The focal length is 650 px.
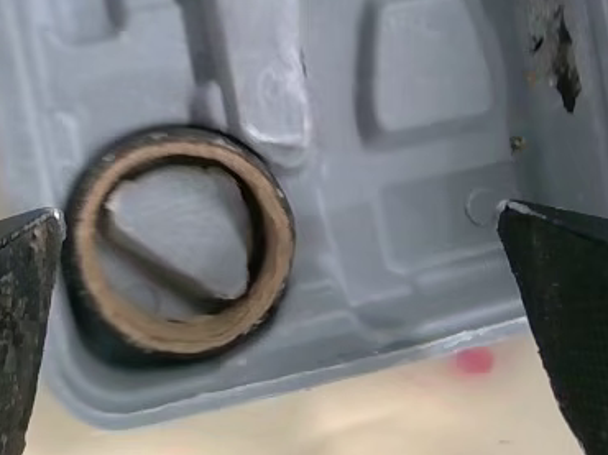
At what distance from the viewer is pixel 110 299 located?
0.113 meters

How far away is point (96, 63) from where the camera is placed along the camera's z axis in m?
0.115

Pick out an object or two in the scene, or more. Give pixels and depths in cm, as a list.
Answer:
- brown-cored black tape roll (179, 245): 11.9 cm

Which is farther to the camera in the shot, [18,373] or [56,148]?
[56,148]

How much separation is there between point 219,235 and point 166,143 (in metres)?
0.020

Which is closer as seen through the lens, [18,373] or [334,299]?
[18,373]

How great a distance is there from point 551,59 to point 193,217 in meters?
0.081

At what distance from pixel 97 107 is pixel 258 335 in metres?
0.052

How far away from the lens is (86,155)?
0.113 m

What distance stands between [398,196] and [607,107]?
0.154ft

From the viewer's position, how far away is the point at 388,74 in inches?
5.20

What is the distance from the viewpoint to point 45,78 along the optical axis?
0.111 meters

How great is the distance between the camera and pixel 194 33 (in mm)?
118

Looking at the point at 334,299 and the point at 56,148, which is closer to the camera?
the point at 56,148

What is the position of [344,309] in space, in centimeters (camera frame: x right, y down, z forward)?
(0.8, 1.6, 13.2)

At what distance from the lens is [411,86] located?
0.438ft

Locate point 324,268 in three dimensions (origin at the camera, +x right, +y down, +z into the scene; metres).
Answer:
(0.004, 0.008, 0.131)

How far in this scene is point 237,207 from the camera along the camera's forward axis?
12.1cm
